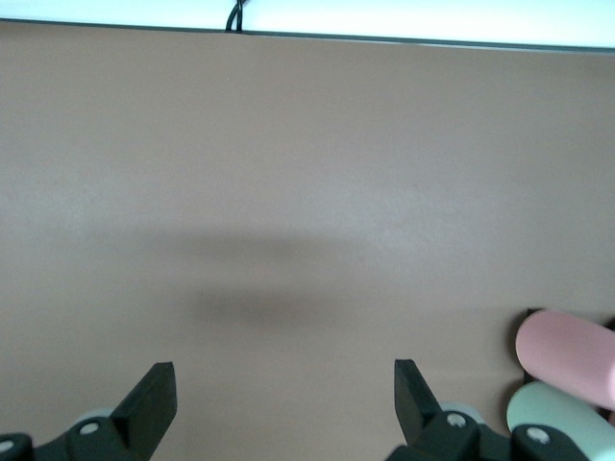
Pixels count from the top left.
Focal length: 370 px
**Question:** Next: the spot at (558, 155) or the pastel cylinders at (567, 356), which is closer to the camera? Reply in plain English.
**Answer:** In the depth comparison of the spot at (558, 155) and the pastel cylinders at (567, 356), the closer one is the pastel cylinders at (567, 356).

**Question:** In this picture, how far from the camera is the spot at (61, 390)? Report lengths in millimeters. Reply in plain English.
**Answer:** Measured from the camera, the spot at (61, 390) is 453 mm away.

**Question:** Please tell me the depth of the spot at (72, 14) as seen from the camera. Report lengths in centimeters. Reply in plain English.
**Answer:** The range from the camera to the spot at (72, 14) is 45.3 cm.

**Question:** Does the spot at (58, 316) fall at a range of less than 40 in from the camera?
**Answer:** Yes

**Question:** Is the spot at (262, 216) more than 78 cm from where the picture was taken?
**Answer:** No

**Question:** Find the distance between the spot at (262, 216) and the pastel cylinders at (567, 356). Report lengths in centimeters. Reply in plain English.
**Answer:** The actual distance between the spot at (262, 216) and the pastel cylinders at (567, 356) is close to 33.6 cm.

